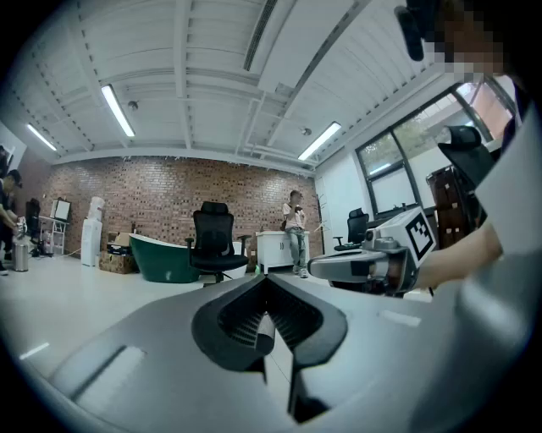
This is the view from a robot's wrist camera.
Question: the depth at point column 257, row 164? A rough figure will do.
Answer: Roughly 3.04 metres.

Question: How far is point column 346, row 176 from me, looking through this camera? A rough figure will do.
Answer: It's 2.63 metres away.

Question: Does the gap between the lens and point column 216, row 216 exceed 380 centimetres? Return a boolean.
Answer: false

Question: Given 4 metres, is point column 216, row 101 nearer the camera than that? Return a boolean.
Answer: true

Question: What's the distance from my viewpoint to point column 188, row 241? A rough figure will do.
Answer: About 1.01 metres from the camera.

